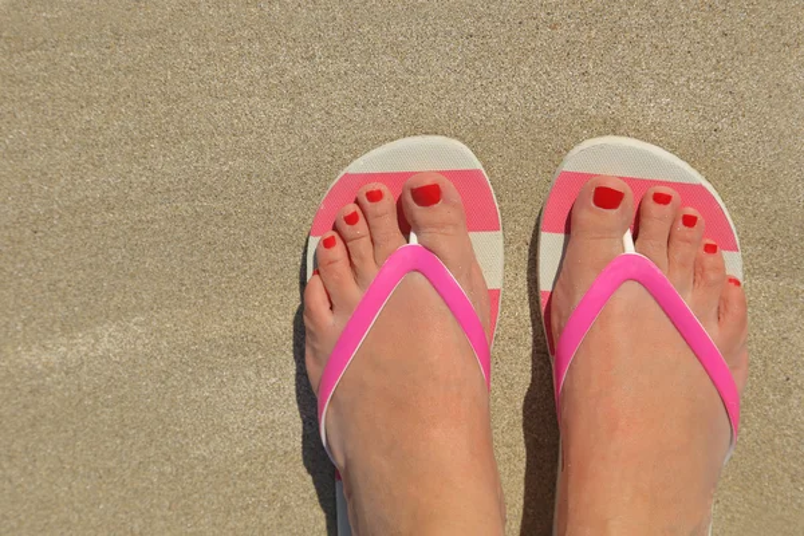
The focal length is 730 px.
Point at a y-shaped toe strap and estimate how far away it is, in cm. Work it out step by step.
Pixel: (377, 303)
Edges: (320, 383), (454, 279)
Span in pixels = √((454 − 320)² + (383 − 279)²) = 170 px
True span ≈ 8.1 cm
Distance = focal length × true span / span in pixels = 730 × 8.1 / 170 = 34.8 cm
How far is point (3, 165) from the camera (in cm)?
35.8
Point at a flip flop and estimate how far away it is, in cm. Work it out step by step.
Pixel: (633, 263)
Edges: (595, 140), (724, 461)
Span in pixels = √((724 − 595)² + (461 − 140)²) = 346 px
True span ≈ 16.5 cm
Distance = focal length × true span / span in pixels = 730 × 16.5 / 346 = 34.8 cm
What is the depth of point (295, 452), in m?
0.360
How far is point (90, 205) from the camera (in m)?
0.357
